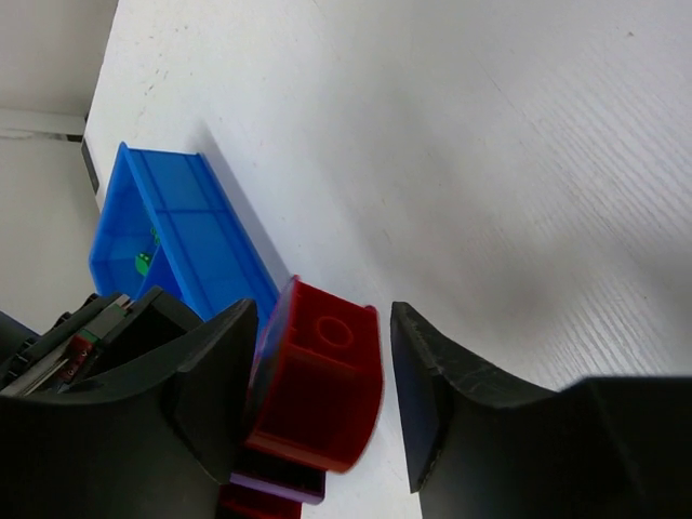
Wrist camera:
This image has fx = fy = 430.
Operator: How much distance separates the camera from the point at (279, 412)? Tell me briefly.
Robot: Around 115 mm.
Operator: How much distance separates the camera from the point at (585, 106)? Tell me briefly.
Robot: Around 209 mm.
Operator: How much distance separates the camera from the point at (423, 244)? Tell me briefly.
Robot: Around 283 mm.
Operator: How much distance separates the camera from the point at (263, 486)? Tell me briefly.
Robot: Around 119 mm.
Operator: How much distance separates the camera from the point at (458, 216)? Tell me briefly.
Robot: Around 263 mm.
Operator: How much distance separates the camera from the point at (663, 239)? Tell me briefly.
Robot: Around 193 mm.
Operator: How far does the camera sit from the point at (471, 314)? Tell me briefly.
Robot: I'd estimate 263 mm.
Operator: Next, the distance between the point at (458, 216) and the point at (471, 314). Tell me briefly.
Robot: About 61 mm apart.
